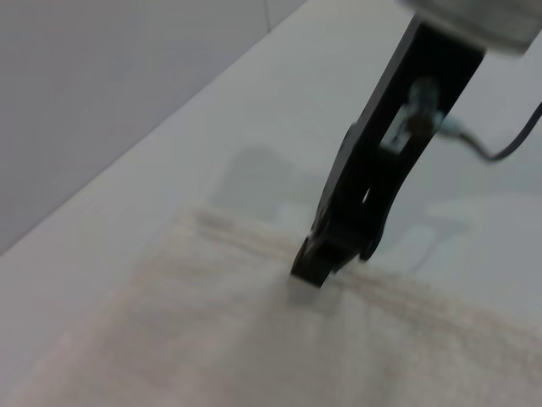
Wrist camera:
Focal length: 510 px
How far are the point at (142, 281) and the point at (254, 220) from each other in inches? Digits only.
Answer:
3.2
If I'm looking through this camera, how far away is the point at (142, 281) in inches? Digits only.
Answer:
12.8
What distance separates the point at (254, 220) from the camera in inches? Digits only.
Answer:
13.7
